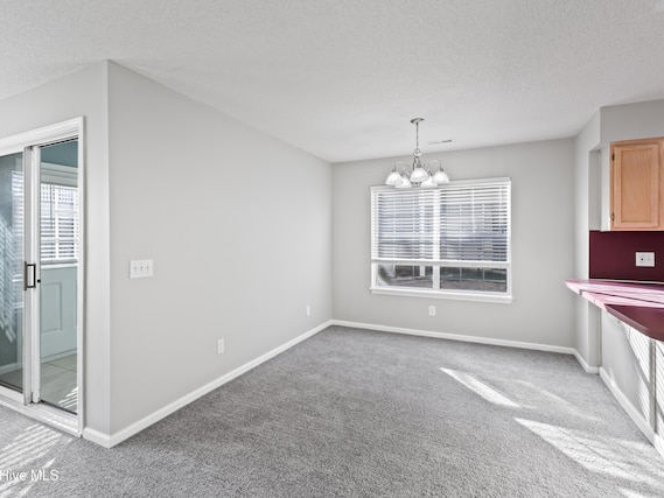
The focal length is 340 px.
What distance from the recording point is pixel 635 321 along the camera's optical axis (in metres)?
1.90

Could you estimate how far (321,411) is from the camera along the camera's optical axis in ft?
9.09

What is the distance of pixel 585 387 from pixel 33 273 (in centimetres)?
490

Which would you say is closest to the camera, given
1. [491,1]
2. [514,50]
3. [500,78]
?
[491,1]

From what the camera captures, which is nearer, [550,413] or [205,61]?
[205,61]

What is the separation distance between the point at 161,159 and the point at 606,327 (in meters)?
4.23

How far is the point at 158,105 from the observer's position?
260cm

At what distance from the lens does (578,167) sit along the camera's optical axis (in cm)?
392

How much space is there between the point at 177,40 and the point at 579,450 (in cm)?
361

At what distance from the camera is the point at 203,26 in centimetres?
190

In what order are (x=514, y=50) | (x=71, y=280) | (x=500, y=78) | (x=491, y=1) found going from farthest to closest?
1. (x=71, y=280)
2. (x=500, y=78)
3. (x=514, y=50)
4. (x=491, y=1)

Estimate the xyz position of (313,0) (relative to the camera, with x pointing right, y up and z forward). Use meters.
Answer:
(-0.09, 1.22, 1.69)

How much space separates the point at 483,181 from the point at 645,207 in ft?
5.57

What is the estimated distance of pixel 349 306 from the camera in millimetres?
5357

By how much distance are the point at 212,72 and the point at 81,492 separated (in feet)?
8.90

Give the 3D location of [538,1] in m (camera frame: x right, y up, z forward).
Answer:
(1.03, 1.24, 1.75)

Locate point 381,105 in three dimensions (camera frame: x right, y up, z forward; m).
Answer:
(0.43, 1.27, 3.06)

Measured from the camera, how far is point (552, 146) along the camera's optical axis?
418 cm

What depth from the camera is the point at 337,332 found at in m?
4.99

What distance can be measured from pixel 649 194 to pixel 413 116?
2151 millimetres

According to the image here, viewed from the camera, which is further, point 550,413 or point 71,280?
point 71,280

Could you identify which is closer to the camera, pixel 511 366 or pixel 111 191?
pixel 111 191

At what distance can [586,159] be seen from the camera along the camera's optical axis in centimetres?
356
